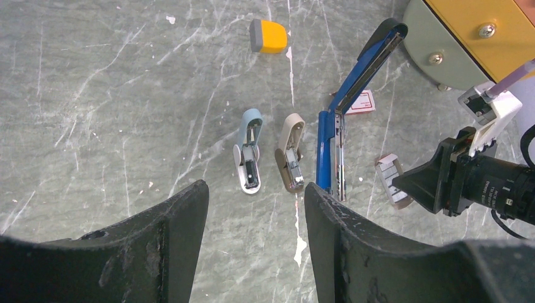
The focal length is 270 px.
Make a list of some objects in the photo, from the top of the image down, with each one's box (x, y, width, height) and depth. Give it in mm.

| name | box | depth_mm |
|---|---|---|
| yellow and gray block | [250, 19, 38, 35] | 392 |
| small white box | [345, 90, 30, 25] | 447 |
| light blue stapler | [233, 109, 30, 85] | 349 |
| beige stapler | [275, 113, 30, 80] | 371 |

